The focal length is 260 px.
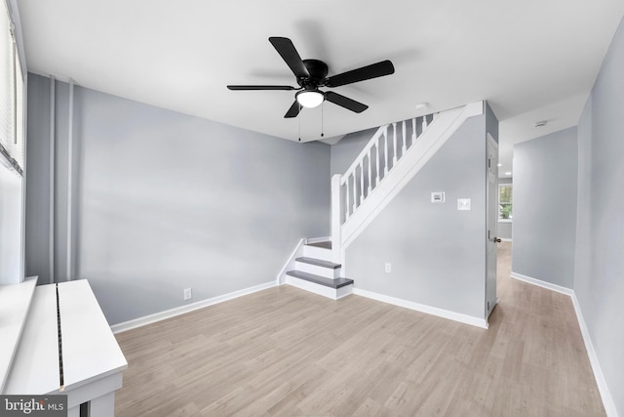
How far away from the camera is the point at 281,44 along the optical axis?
144 centimetres

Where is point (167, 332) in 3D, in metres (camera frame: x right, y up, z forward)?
(-1.47, -1.26, 2.69)

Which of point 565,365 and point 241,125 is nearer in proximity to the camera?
point 565,365

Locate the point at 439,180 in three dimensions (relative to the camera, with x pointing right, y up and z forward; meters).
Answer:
(1.52, 0.34, 3.17)

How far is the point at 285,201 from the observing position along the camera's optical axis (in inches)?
172

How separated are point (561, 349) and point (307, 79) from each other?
3.23 metres

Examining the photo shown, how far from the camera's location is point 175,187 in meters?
3.09

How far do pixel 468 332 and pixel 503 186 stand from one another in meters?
9.13

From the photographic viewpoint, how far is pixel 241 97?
2.69 meters

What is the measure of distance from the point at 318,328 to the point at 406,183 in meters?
2.07

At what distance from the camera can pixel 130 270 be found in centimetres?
276

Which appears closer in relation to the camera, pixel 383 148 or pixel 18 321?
pixel 18 321

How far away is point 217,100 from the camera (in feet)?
9.07

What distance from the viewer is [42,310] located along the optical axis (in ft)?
5.08

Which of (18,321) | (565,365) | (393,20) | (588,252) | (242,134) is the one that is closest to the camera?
(18,321)

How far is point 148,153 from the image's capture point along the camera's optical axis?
288 cm

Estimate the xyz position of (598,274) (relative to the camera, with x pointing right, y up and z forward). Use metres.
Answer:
(2.38, -0.55, 2.21)

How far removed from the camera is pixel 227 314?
10.3 ft

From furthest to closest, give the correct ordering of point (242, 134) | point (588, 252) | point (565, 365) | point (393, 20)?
point (242, 134) → point (588, 252) → point (565, 365) → point (393, 20)

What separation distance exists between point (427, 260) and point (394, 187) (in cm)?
101

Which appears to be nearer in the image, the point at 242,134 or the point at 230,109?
the point at 230,109

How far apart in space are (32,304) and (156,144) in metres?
1.83

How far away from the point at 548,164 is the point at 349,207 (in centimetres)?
317
